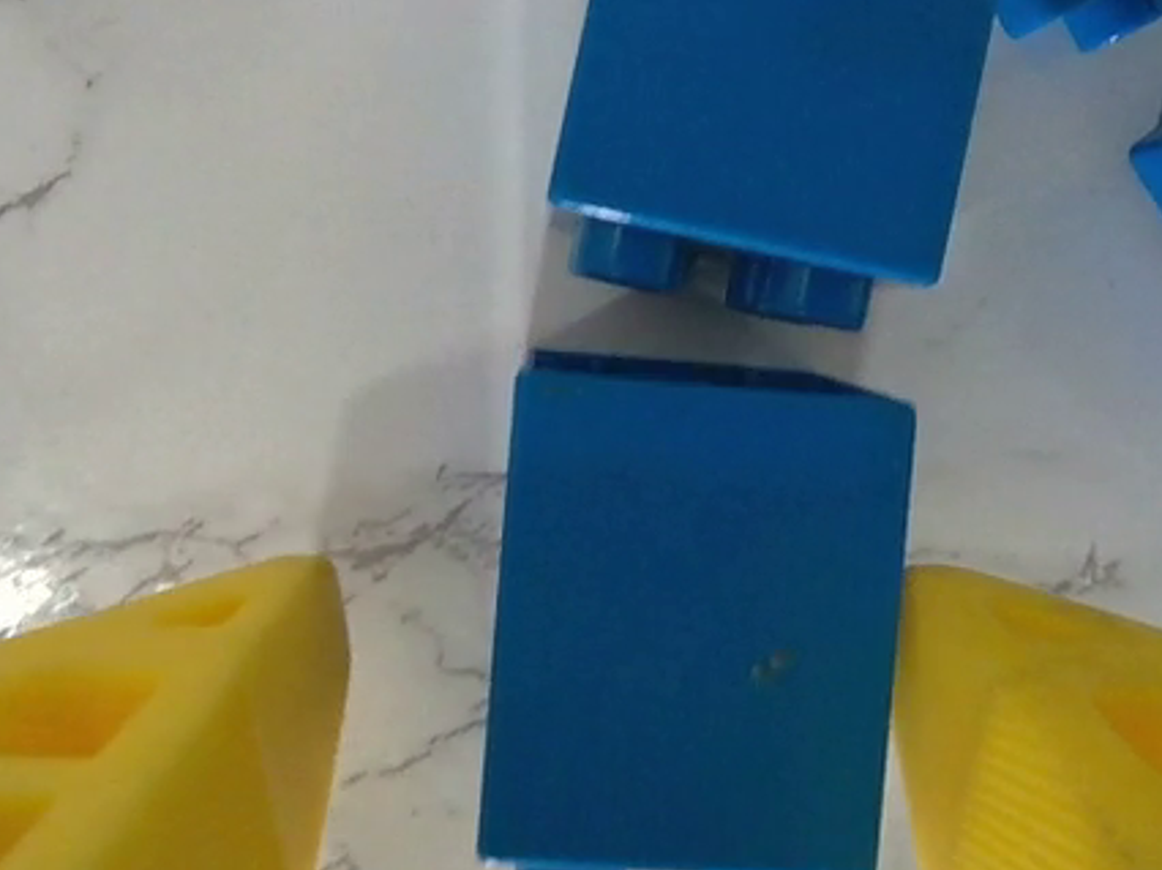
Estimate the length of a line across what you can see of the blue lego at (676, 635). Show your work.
True size ≈ 3.1 cm
Endpoints: (498, 621), (892, 654)
Size in the image = sqrt((892 - 498)^2 + (654 - 621)^2) = 395 px
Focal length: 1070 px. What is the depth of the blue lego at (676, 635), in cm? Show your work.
Depth = focal length * true size / size in the image = 1070 * 3.1 / 395 = 8.4 cm
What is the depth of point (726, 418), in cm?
8.3
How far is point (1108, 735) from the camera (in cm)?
6.6
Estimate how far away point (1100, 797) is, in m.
0.058
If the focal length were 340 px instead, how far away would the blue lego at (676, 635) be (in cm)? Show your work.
Depth = focal length * true size / size in the image = 340 * 3.1 / 395 = 2.7 cm
